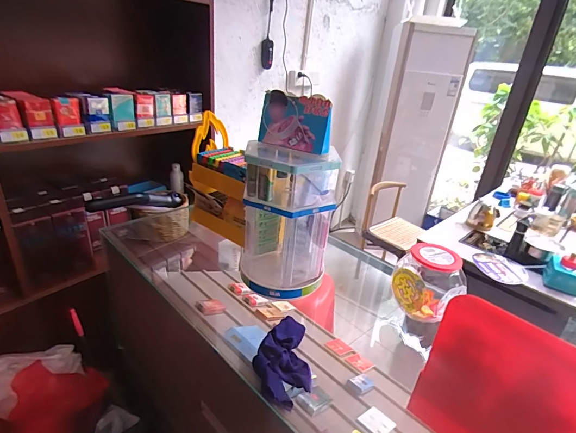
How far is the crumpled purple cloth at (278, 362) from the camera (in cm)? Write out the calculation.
Opposite edges: (278, 322), (290, 410)
Physical span ≈ 16.0 cm
Apparent span = √((290 - 278)² + (410 - 322)²) = 89 px
Focal length ≈ 340 px
Depth = focal length × physical span / apparent span = 340 × 16.0 / 89 = 61.1 cm
